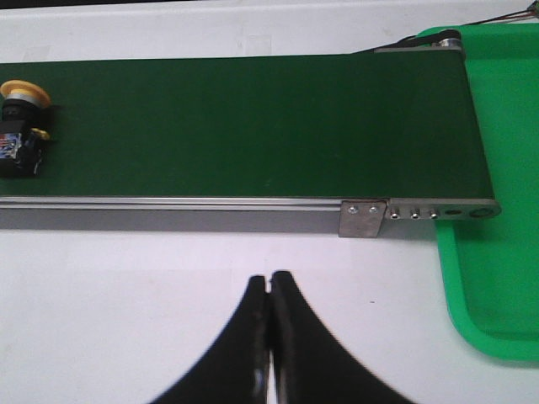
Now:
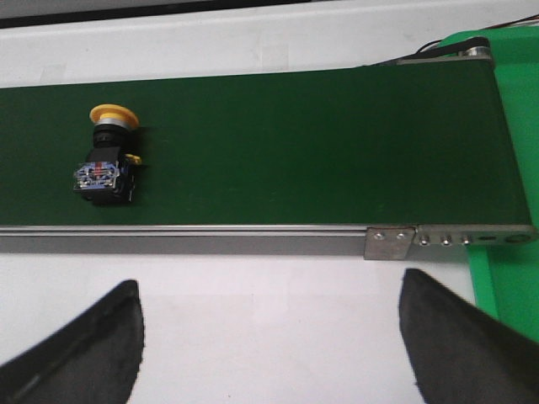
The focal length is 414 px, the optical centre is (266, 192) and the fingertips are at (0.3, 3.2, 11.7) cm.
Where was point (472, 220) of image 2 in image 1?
[439, 194]
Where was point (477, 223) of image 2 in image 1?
[444, 197]
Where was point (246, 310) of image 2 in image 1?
[224, 284]
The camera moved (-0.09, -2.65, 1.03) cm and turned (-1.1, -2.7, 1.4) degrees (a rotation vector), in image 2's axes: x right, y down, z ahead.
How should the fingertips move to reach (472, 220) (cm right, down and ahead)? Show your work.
In image 1: (439, 194)
Lens distortion: small
Corrected for the turn = (439, 194) rotated by (1.1, 2.7, -1.4) degrees = (462, 181)
Disparity in y = 181 - 220 = -39 px
Pixels from centre = 181 - 192 = -11 px
Depth = (focal length × move down - pixels from centre × move ahead) / disparity = (414 × (-2.65) - (-11) × 1.03) / (-39) = (-1097.1 - (-11.33)) / (-39) = -1085.77 / (-39) = 27.8 cm
Right of the camera ≈ 13.7 cm
Down from the camera ≈ 1.9 cm
Offset = (right, down, depth) - fingertips = (13.7, 1.9, 27.8) - (0.3, 3.2, 11.7) = (13.4, -1.3, 16.1) cm
Is that point where the fingertips would close? no
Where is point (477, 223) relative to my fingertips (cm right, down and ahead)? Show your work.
In image 1: (444, 197)
Lens distortion: small
Corrected for the turn = (444, 197) rotated by (1.1, 2.7, -1.4) degrees = (468, 184)
Disparity in y = 184 - 223 = -39 px
Pixels from centre = 184 - 192 = -8 px
Depth = (focal length × move down - pixels from centre × move ahead) / disparity = (414 × (-2.65) - (-8) × 1.03) / (-39) = (-1097.1 - (-8.24)) / (-39) = -1088.86 / (-39) = 27.9 cm
Right of the camera = (x - centre x) × depth / focal length = (477 - 266) × 27.9 / 414 = 14.2 cm
Down from the camera = (y - centre y) × depth / focal length = (223 - 192) × 27.9 / 414 = 2.1 cm
Offset = (right, down, depth) - fingertips = (14.2, 2.1, 27.9) - (0.3, 3.2, 11.7) = (13.9, -1.1, 16.2) cm
Is that point where the fingertips would close? no
